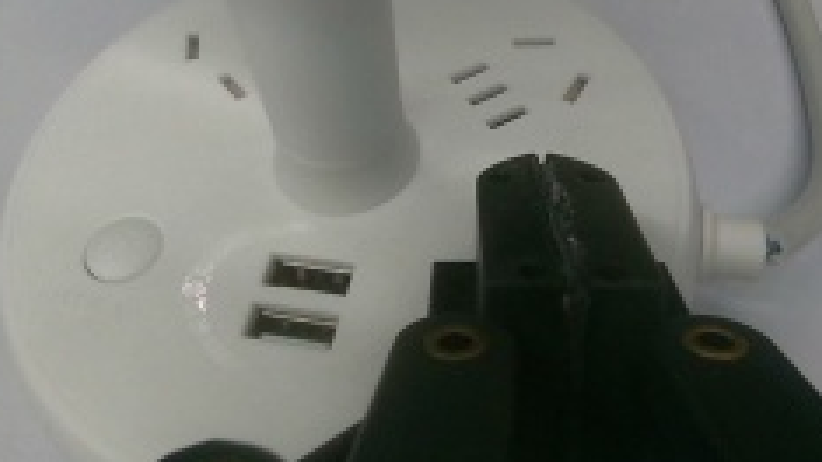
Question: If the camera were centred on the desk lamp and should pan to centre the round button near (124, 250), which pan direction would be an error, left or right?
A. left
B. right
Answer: B

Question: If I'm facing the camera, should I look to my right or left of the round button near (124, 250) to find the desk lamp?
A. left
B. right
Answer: A

